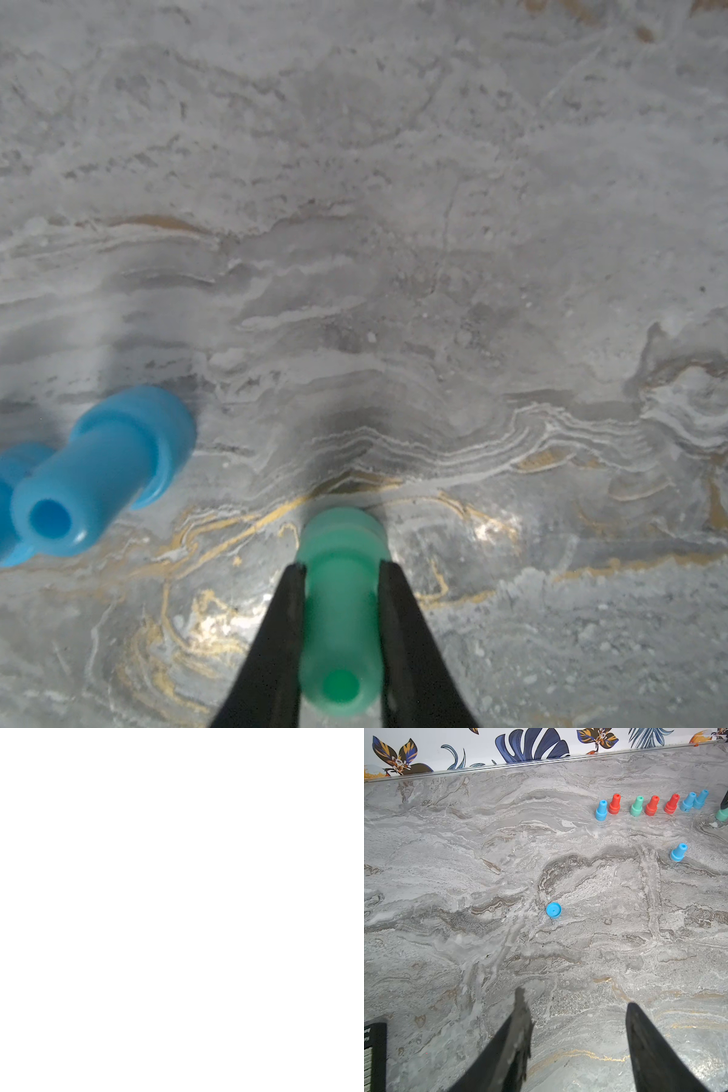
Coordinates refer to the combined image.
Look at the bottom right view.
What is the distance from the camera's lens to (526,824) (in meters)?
0.46

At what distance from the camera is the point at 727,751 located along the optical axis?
551 millimetres

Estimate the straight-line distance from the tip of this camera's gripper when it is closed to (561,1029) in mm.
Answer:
220

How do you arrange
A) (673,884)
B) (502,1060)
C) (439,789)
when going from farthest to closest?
(439,789), (673,884), (502,1060)

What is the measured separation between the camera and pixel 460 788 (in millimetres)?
518

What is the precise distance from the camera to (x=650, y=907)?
35.1 centimetres

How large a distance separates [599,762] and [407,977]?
2.078ft

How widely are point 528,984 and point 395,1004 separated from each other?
0.584 ft

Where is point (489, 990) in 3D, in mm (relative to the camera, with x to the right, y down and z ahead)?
(-79, 108, 318)

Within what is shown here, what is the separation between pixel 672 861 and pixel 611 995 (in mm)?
289

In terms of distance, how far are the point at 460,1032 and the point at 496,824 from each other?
362 millimetres

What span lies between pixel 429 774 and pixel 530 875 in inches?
15.62

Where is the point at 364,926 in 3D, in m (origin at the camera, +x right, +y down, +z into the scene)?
(-0.282, 0.024, 0.376)

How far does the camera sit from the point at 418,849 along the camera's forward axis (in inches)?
17.35

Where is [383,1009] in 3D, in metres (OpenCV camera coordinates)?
(-0.214, 0.124, 0.321)

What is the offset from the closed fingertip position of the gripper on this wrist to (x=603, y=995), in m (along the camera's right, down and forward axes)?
(0.071, 0.072, 0.203)

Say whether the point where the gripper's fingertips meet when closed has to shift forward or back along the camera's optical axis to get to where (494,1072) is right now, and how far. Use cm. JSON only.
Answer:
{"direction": "back", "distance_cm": 3.0}

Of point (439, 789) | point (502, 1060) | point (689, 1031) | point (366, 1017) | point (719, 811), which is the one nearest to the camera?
point (502, 1060)

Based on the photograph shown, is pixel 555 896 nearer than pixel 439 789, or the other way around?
pixel 555 896

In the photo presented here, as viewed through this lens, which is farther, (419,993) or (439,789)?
(439,789)

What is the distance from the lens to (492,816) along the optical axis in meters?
0.47

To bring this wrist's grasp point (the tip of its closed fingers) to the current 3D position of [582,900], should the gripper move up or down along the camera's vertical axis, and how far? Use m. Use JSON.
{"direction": "up", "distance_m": 0.063}

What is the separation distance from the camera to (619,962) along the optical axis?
317 mm

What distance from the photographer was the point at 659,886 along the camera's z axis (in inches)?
14.47

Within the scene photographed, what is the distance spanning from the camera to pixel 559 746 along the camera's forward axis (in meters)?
0.57

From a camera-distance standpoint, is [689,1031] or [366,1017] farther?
[366,1017]

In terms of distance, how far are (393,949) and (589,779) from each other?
1.760 ft
